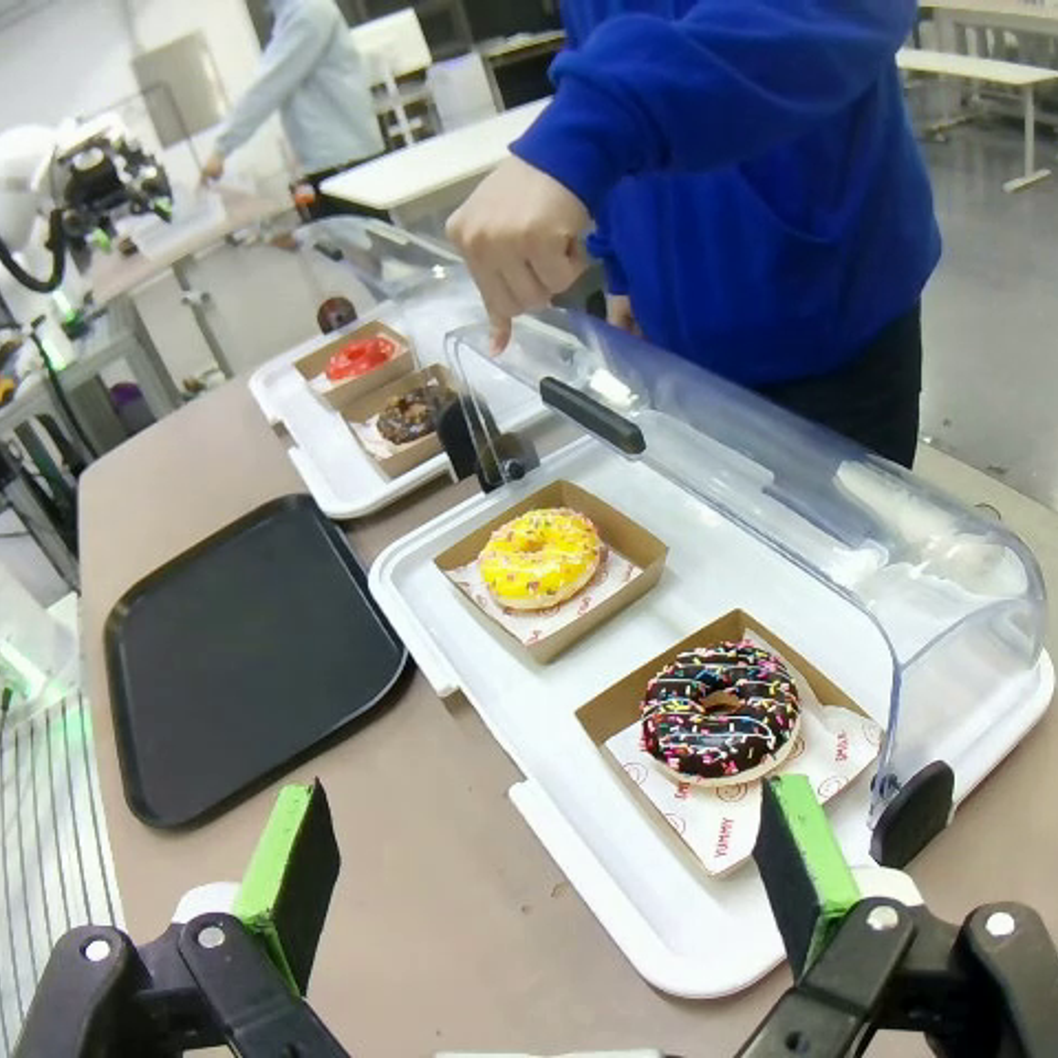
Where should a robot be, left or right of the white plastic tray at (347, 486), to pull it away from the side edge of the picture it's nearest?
right
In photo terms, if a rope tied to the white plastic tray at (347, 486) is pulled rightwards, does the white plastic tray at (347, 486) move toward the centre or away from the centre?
toward the centre
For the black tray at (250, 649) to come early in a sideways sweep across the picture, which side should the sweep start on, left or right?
left
